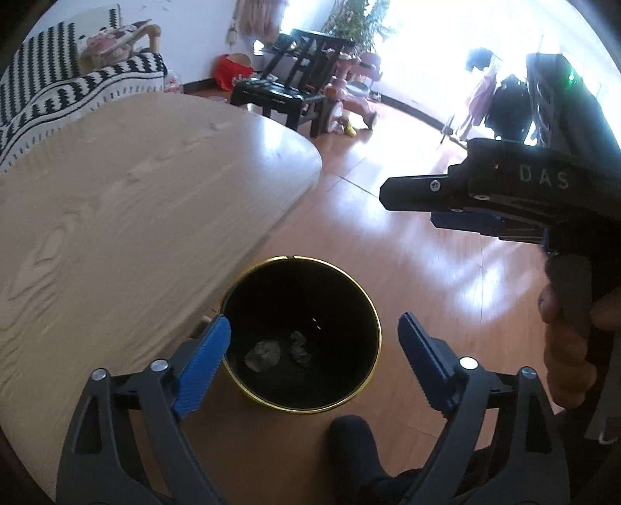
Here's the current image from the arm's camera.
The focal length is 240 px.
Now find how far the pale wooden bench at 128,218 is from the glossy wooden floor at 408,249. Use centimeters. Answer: The distance is about 91.4 centimeters.
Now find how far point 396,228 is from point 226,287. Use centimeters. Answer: The distance is about 91.7 centimeters.
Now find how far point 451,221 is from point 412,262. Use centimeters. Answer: The distance is about 74.0 centimeters.
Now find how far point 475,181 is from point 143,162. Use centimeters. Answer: The distance is about 27.7 centimeters.
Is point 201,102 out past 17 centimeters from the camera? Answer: yes
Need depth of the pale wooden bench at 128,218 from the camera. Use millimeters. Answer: I'd estimate 148 millimeters.
